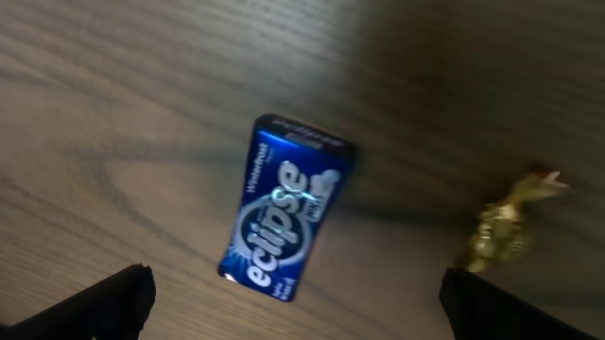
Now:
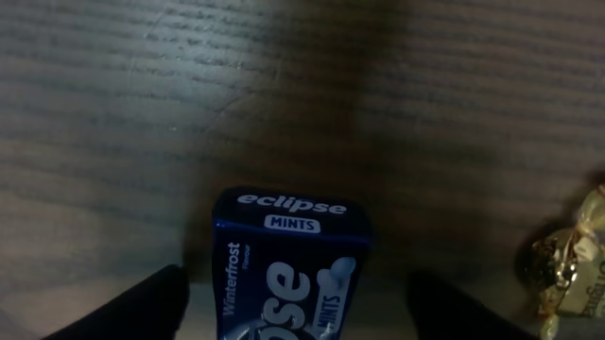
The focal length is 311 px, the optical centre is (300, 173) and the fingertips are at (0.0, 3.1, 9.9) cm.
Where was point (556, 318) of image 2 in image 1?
[479, 262]
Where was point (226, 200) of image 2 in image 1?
[263, 119]
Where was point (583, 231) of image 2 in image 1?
[511, 200]
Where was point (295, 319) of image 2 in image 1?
[291, 206]
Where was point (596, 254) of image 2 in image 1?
[513, 215]
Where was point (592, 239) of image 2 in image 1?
[515, 206]
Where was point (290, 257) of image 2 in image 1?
[298, 161]
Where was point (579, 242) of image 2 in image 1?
[504, 206]
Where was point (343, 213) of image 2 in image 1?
[339, 145]
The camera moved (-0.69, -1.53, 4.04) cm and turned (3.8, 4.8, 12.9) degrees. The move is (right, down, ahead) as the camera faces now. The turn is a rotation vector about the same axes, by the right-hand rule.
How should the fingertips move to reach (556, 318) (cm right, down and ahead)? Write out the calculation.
Match in image 1: (479, 262)
Lens distortion: small
With the camera's turn undone = (479, 262) rotated by (-3.8, -4.8, -12.9) degrees = (465, 241)
Shift in x = 465 − 556 = -91 px
Pixels from centre = 465 − 300 = 165 px
Depth = (focal length × move right − pixels from centre × move ahead) ÷ shift = (311 × (-0.69) − 165 × 4.04) ÷ (-91) = (-214.59 − 666.6) ÷ (-91) = -881.19 ÷ (-91) = 9.7 cm
Right of the camera = (x − centre x) × depth ÷ focal length = (556 − 300) × 9.7 ÷ 311 = 8.0 cm
Down from the camera = (y − centre y) × depth ÷ focal length = (318 − 173) × 9.7 ÷ 311 = 4.5 cm
From the fingertips = (right, down, depth) − fingertips = (8.0, 4.5, 9.7) − (0.0, 3.1, 9.9) = (8.0, 1.4, -0.2) cm
Between the fingers? no
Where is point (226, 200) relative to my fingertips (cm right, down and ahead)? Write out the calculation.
Match in image 1: (263, 119)
Lens distortion: small
With the camera's turn undone = (263, 119) rotated by (-3.8, -4.8, -12.9) degrees = (228, 152)
Shift in y = 152 − 200 = -48 px
Pixels from centre = 152 − 173 = -21 px
Depth = (focal length × move down − pixels from centre × move ahead) ÷ shift = (311 × (-1.53) − (-21) × 4.04) ÷ (-48) = (-475.83 − (-84.84)) ÷ (-48) = -390.99 ÷ (-48) = 8.1 cm
Right of the camera = (x − centre x) × depth ÷ focal length = (226 − 300) × 8.1 ÷ 311 = -1.9 cm
Down from the camera = (y − centre y) × depth ÷ focal length = (200 − 173) × 8.1 ÷ 311 = 0.7 cm
From the fingertips = (right, down, depth) − fingertips = (-1.9, 0.7, 8.1) − (0.0, 3.1, 9.9) = (-1.9, -2.4, -1.8) cm
Between the fingers? no
